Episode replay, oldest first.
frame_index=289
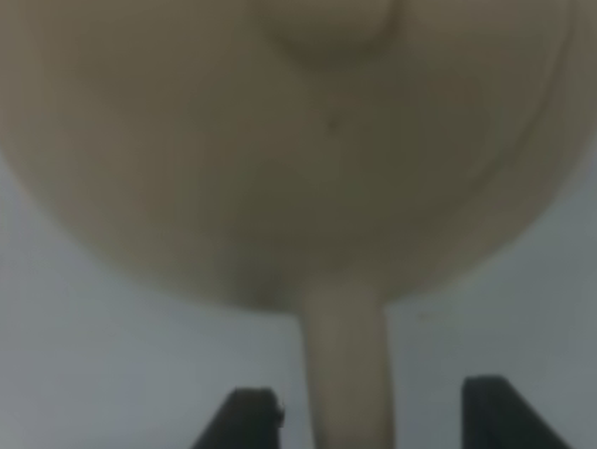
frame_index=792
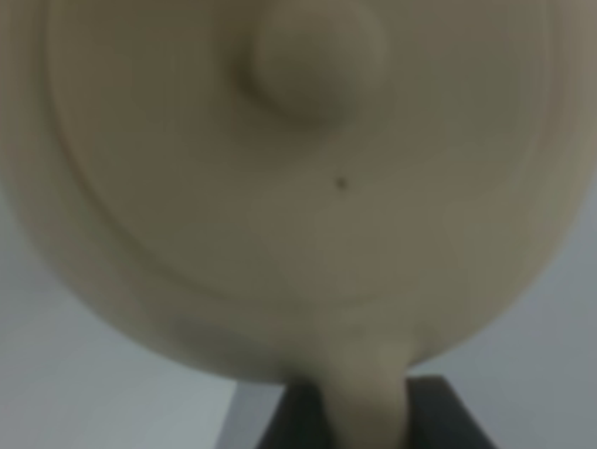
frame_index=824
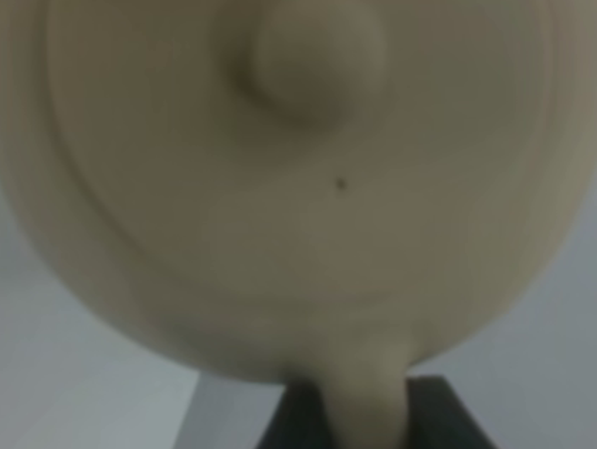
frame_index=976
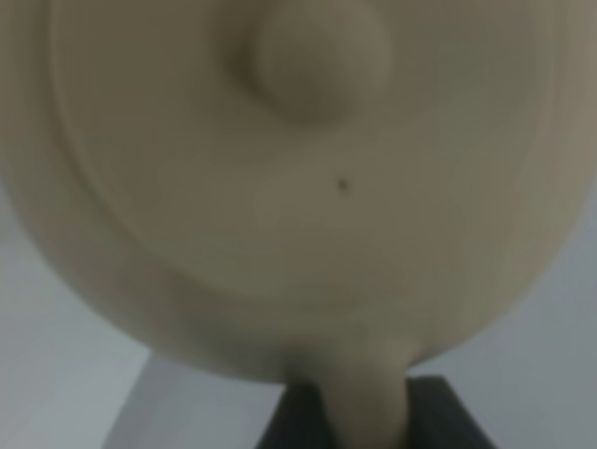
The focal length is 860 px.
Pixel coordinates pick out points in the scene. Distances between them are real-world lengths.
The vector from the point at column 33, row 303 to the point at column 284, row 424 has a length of 19.0 cm.
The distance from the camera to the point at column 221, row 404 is 36.8 cm.
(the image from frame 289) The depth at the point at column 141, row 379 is 18.1 cm.
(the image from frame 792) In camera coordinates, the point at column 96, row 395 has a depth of 28.5 cm.
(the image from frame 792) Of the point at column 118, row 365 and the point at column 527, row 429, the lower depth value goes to the point at column 118, row 365.
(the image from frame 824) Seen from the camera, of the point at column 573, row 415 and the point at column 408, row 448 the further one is the point at column 573, row 415.
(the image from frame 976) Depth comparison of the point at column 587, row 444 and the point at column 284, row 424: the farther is the point at column 587, row 444.
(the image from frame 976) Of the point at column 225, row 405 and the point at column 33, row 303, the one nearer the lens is the point at column 33, row 303.
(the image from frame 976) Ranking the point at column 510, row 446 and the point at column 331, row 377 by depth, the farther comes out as the point at column 510, row 446.
